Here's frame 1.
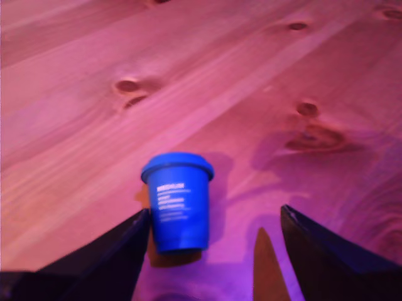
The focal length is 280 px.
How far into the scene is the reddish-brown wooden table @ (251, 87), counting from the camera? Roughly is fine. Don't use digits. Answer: Eight inches.
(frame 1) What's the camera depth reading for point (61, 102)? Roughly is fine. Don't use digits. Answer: Eight inches.
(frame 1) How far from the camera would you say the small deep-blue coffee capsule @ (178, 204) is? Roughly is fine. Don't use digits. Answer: Five inches.
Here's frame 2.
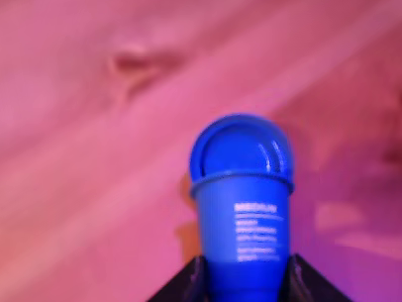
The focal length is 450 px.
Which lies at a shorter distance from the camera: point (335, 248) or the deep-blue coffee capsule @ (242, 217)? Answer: The deep-blue coffee capsule @ (242, 217).
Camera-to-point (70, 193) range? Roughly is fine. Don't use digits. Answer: Seven inches.
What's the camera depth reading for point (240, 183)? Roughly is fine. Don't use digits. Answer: Five inches.
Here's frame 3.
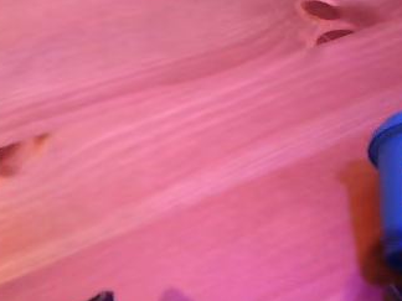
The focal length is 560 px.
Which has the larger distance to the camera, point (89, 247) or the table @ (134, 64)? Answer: The table @ (134, 64).
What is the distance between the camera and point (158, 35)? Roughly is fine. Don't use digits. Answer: Nine inches.
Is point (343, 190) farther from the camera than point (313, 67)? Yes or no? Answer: No.
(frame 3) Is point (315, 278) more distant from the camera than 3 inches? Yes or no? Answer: Yes.
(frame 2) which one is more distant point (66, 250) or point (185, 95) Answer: Point (185, 95).
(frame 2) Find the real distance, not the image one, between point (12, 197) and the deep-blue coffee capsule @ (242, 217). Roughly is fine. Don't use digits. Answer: Four inches.
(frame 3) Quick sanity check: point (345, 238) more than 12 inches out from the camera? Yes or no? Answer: No.
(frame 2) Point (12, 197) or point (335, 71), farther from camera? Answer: Point (335, 71).
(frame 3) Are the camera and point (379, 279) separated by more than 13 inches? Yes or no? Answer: No.
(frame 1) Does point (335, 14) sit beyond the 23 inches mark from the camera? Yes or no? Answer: No.
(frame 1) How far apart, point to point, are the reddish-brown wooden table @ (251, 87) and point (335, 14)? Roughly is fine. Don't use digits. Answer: Five inches.
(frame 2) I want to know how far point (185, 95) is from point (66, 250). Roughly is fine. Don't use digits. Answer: Three inches.
